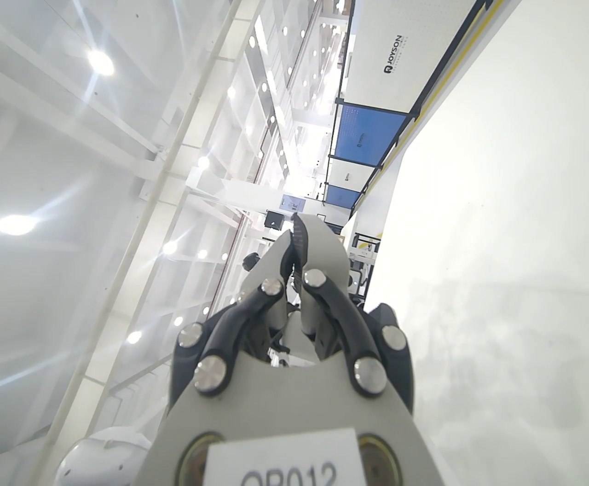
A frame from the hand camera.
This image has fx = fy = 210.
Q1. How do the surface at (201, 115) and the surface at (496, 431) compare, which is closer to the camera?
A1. the surface at (496, 431)

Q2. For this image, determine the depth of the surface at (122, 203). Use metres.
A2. 2.94 m

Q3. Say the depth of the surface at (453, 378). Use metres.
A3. 0.22 m

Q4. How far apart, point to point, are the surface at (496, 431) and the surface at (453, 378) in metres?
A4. 0.06 m

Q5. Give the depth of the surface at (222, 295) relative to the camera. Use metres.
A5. 4.78 m

